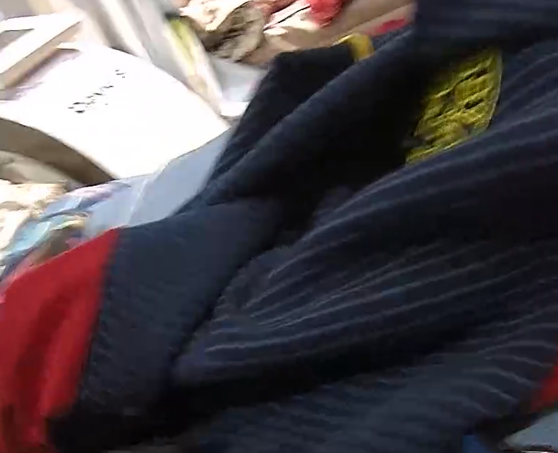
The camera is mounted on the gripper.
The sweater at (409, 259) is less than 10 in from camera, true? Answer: Yes.
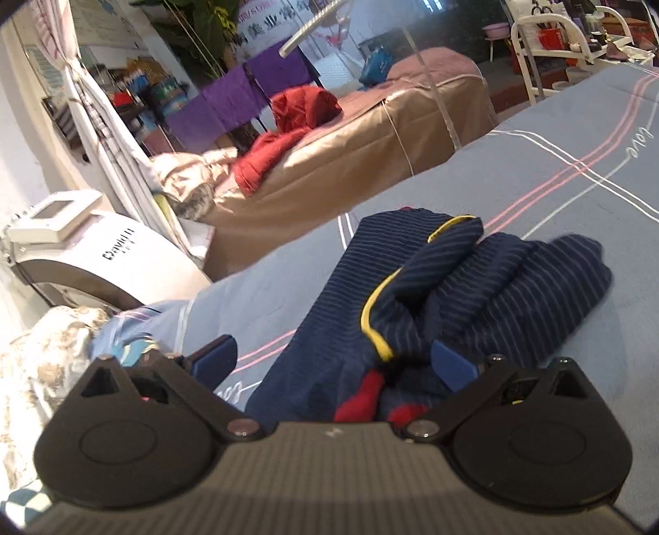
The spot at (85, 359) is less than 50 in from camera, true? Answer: Yes.
